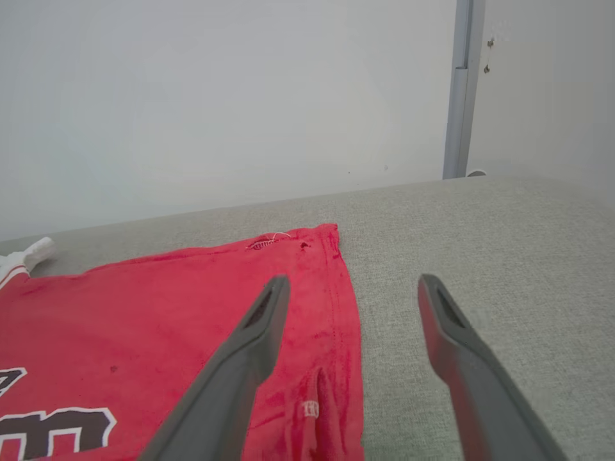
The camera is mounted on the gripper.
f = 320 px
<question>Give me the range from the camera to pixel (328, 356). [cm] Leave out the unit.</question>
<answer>18.8</answer>
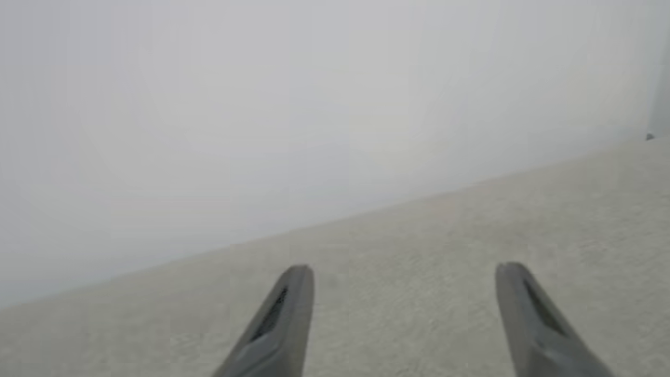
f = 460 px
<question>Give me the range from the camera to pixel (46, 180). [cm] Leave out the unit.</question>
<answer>42.8</answer>
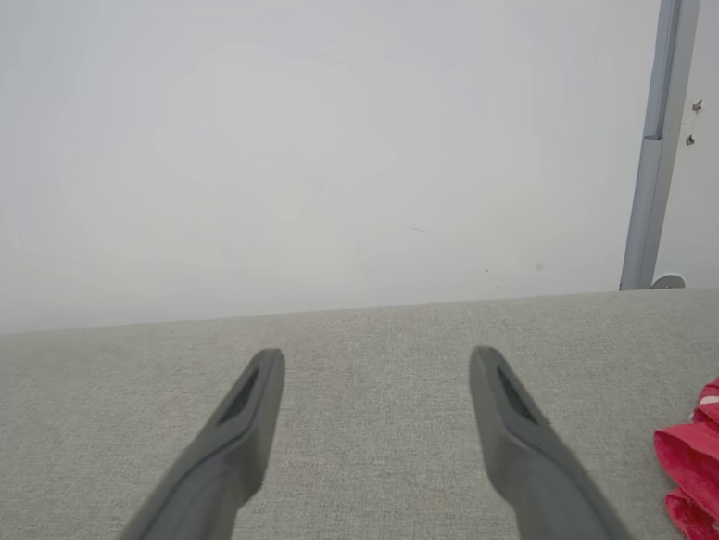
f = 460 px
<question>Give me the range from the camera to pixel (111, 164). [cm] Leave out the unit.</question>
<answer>57.3</answer>
